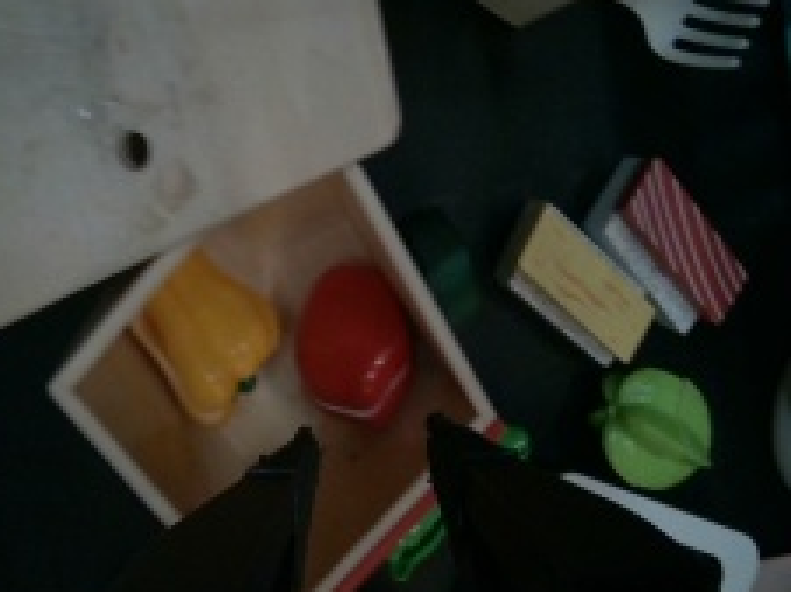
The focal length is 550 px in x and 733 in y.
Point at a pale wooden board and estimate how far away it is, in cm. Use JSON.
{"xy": [106, 68], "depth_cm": 15.0}
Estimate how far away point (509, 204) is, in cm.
27.8
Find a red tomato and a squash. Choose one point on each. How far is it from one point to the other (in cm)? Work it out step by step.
Red tomato: pixel (351, 341), depth ~ 23.6 cm
Squash: pixel (211, 334), depth ~ 23.0 cm
Gap across the image ~ 5.9 cm
Depth gap = 23.6 - 23.0 = 0.6 cm
Distance = sqrt(gap across the image**2 + depth gap**2) = sqrt(5.9**2 + 0.6**2) = 5.9 cm
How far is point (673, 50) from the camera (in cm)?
27.0
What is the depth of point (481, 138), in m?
0.27
